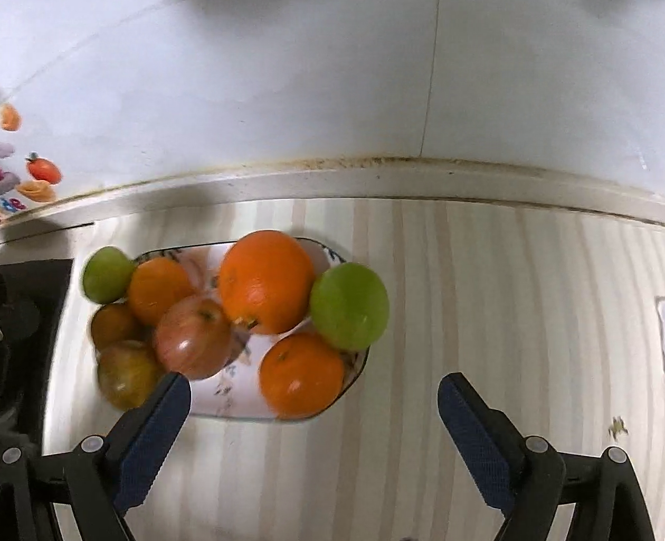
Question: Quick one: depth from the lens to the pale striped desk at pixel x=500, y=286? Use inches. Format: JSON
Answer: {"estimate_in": 11.2}

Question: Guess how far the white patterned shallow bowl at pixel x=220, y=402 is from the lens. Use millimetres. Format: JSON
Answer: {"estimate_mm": 249}

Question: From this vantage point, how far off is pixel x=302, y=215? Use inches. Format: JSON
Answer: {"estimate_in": 13.2}

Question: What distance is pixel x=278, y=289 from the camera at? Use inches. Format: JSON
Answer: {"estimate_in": 8.8}

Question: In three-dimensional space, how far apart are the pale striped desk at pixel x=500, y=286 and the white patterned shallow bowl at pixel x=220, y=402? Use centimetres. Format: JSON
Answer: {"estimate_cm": 27.5}

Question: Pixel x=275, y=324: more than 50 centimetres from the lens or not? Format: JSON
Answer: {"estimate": false}

